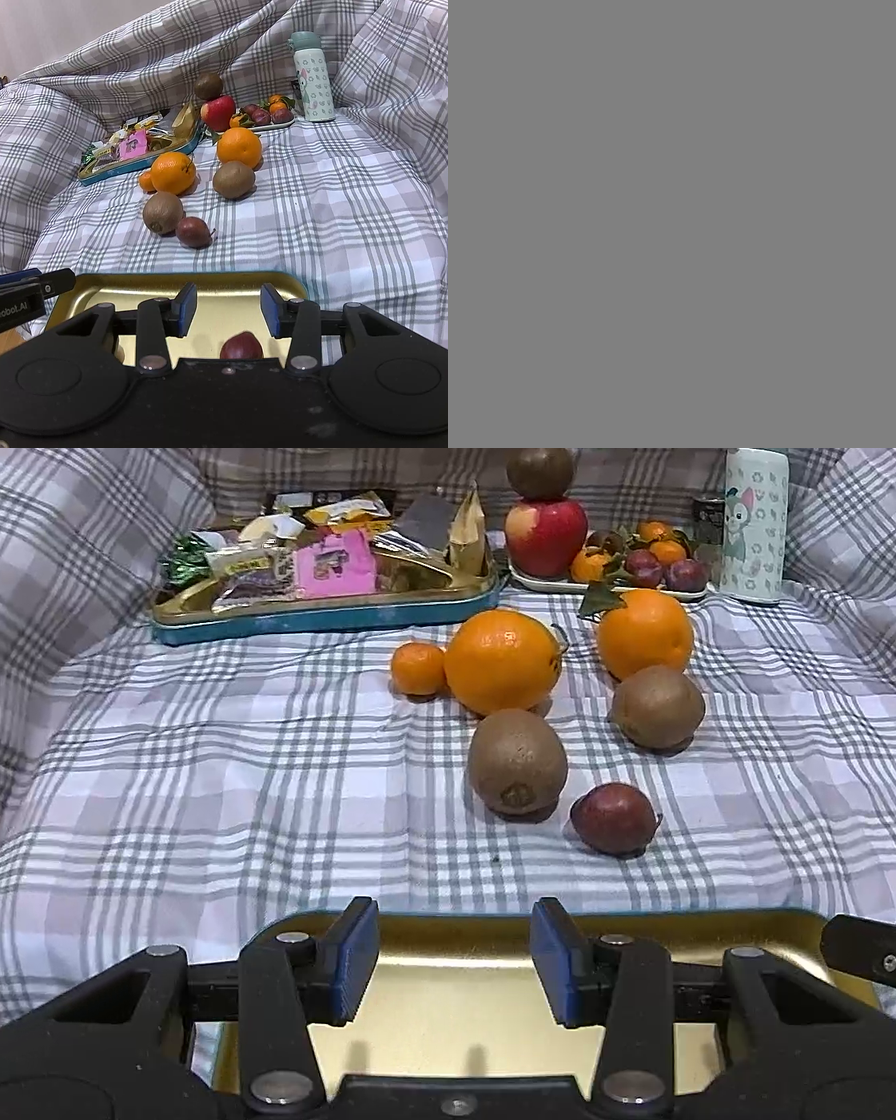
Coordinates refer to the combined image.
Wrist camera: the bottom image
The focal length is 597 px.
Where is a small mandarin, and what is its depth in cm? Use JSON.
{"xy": [416, 668], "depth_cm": 38.4}
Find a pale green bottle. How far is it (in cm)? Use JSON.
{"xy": [752, 506], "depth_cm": 47.0}
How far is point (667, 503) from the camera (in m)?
0.572
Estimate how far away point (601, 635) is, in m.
0.399
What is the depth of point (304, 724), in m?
0.380
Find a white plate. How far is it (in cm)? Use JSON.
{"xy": [546, 585], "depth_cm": 50.3}
